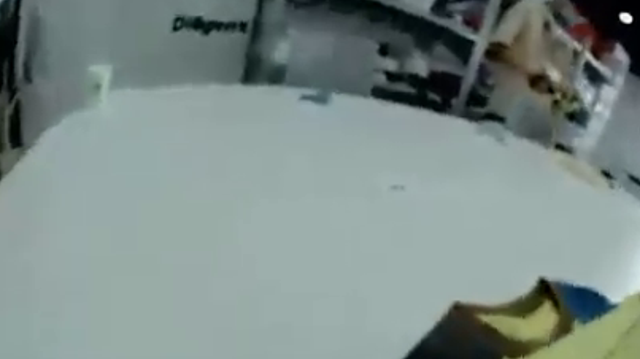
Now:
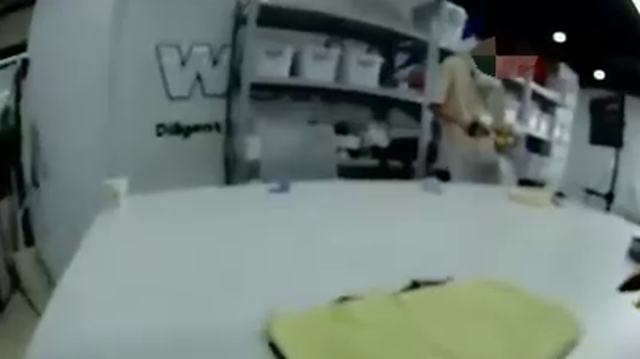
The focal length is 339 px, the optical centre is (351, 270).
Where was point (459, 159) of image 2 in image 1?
[518, 110]
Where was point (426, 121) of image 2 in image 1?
[474, 62]
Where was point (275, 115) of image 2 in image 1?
[311, 22]
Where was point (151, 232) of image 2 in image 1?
[128, 136]
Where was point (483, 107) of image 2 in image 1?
[550, 61]
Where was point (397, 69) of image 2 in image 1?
[452, 1]
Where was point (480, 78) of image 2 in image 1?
[554, 31]
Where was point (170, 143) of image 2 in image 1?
[187, 38]
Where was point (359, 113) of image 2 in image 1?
[404, 38]
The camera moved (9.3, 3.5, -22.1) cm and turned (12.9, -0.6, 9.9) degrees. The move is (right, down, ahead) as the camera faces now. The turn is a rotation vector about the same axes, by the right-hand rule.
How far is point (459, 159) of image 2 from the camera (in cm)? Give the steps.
Same point in image 1: (518, 110)
Lens distortion: too large to triangulate
Estimated depth ≈ 168.5 cm
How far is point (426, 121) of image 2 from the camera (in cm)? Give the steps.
Same point in image 1: (474, 62)
Lens distortion: too large to triangulate
Estimated depth ≈ 259.2 cm
